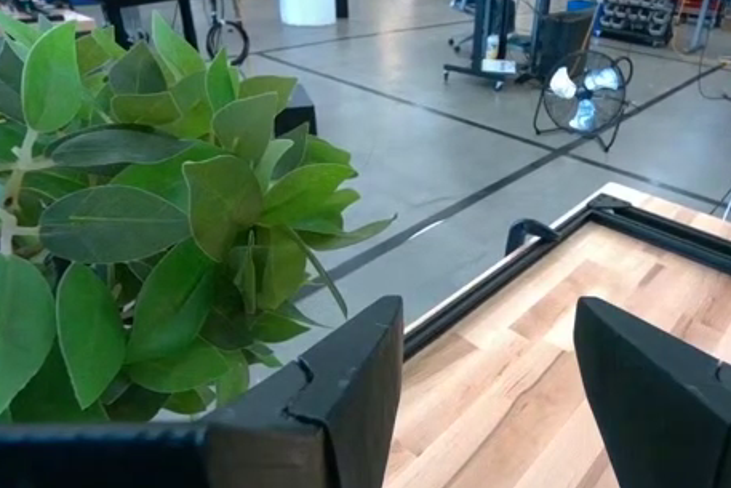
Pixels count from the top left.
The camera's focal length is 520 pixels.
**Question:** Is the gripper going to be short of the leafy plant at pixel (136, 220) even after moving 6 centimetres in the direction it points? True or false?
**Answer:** False.

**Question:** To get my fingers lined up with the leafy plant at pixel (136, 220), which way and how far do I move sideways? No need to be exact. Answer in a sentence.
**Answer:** The off-center distance of the leafy plant at pixel (136, 220) from the gripper centerline is 9 centimetres to the left.

